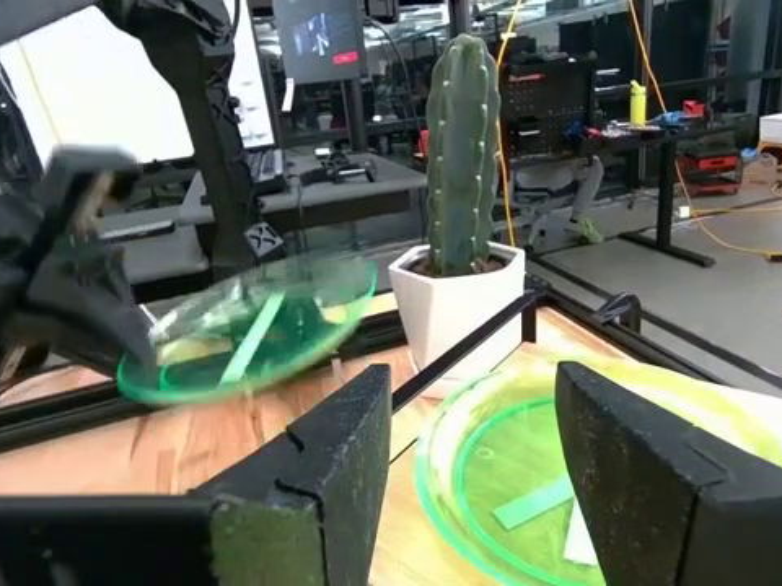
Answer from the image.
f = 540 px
Centering the tool tip on the translucent bright green plate at [245, 358] calls for a sideways translation of 5.1 inches left.
Moving straight along its axis, the tool tip reaches the level of the translucent bright green plate at [245, 358] after 8.2 inches.
